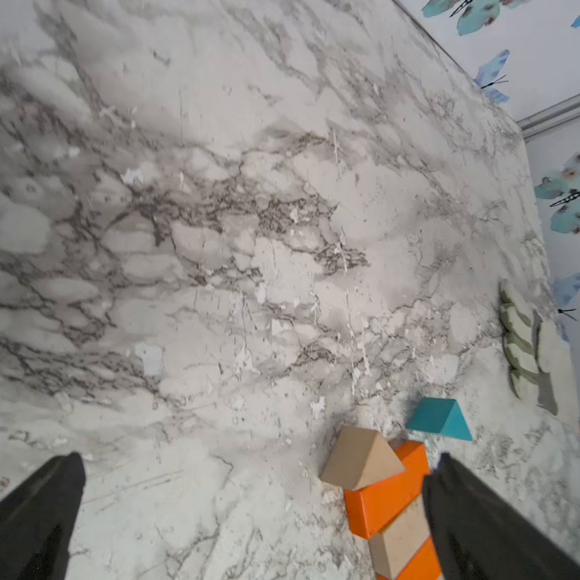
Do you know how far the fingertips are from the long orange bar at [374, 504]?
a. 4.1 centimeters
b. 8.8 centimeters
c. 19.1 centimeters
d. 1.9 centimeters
c.
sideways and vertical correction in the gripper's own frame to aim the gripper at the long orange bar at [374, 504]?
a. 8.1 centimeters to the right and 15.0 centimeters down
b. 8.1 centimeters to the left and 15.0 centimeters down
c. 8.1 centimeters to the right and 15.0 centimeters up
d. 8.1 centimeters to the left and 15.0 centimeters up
a.
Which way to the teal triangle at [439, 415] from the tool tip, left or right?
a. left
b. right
b.
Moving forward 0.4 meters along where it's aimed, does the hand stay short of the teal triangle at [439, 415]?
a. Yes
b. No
b.
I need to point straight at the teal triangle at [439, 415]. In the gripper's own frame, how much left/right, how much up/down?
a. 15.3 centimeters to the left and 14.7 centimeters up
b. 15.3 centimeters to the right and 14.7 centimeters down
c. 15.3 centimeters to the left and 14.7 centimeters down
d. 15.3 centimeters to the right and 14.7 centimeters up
b.
